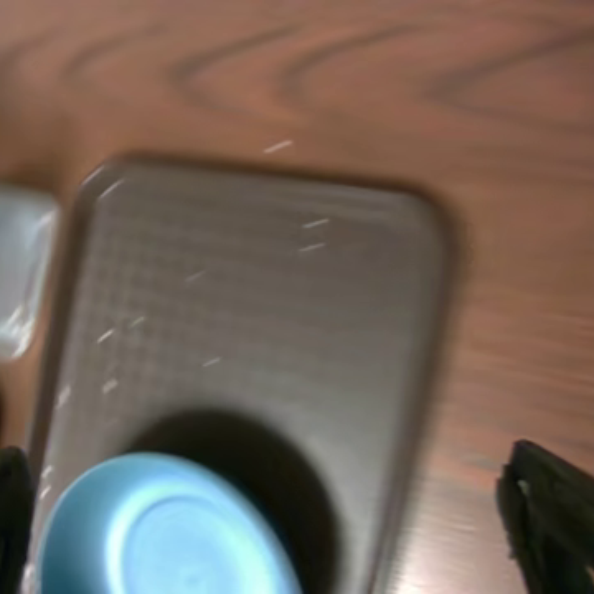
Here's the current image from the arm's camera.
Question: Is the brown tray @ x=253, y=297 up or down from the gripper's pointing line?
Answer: It's down.

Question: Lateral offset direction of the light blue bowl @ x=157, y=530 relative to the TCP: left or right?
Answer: Hmm, left.

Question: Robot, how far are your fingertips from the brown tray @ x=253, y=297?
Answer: It measures 28.7 centimetres.

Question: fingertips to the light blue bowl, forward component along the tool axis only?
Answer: Approx. 21.8 centimetres.

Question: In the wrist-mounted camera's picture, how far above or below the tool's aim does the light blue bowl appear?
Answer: I'd say 25.5 centimetres down.

